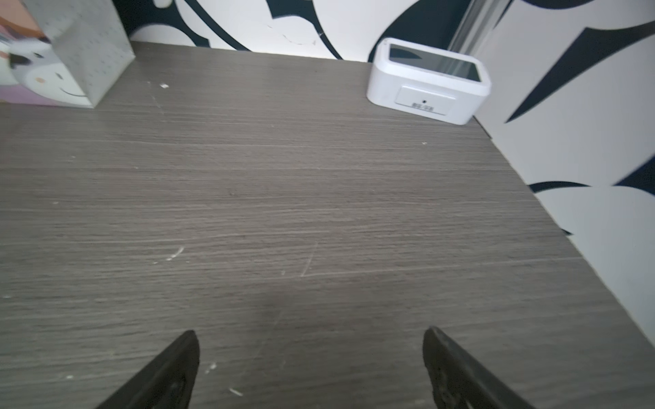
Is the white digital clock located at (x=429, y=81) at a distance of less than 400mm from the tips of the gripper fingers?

Yes.

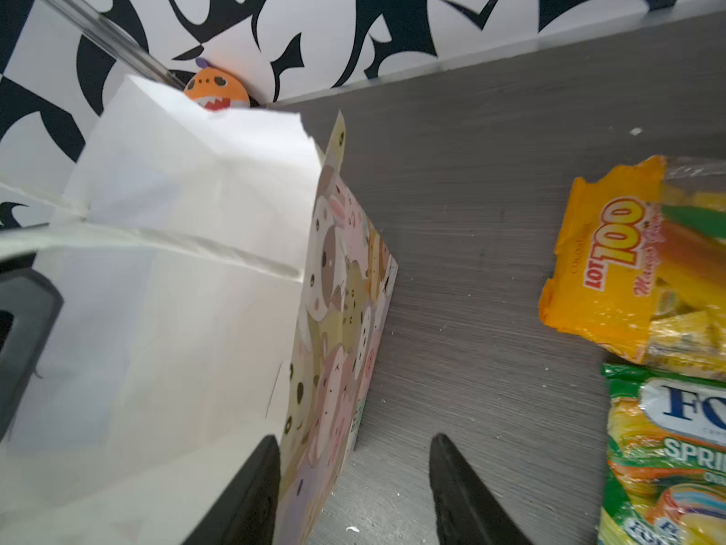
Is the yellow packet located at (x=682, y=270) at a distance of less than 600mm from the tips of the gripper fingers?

Yes.

